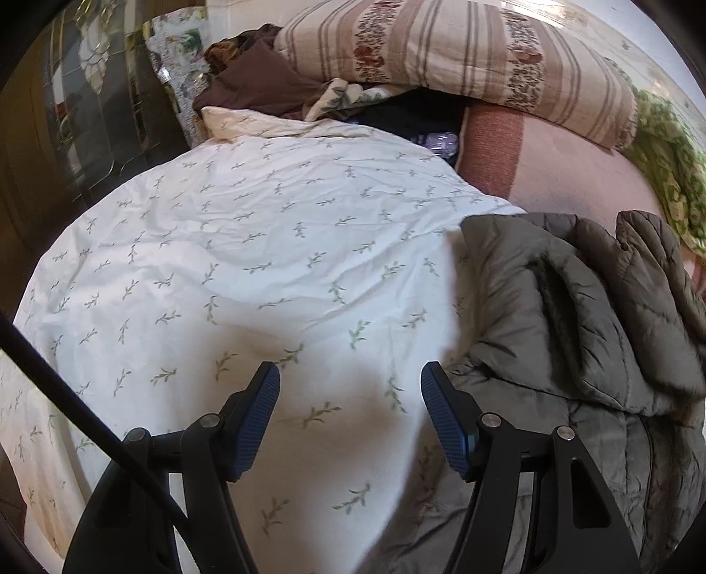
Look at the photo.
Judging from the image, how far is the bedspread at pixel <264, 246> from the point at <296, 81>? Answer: 35.8 cm.
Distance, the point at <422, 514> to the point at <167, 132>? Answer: 102.0 cm.
